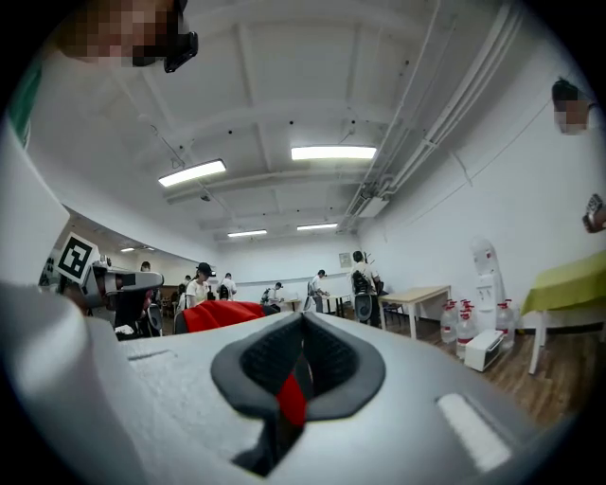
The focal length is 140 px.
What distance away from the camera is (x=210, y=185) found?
9.550 ft

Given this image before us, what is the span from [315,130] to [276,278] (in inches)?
191.50

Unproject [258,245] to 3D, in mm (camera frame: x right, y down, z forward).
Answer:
(-1911, 210, 5686)

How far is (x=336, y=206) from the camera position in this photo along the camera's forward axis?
4.635 meters

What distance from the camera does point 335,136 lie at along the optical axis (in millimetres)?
2399

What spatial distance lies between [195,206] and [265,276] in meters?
3.458

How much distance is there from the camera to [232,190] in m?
3.106

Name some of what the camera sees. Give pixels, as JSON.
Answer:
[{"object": "clothing", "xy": [222, 315]}]

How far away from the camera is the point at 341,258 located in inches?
223.11

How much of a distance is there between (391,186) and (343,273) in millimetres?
3790

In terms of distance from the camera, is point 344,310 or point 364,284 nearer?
point 364,284

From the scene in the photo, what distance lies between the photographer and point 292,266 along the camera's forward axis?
549.9 centimetres

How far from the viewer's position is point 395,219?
3.360 meters

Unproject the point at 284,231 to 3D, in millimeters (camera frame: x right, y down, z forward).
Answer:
(-796, -362, 5611)

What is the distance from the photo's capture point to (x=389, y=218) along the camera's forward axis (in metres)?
3.595

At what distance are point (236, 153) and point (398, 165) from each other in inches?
140.07

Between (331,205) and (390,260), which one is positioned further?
(331,205)

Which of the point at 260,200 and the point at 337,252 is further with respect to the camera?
the point at 337,252
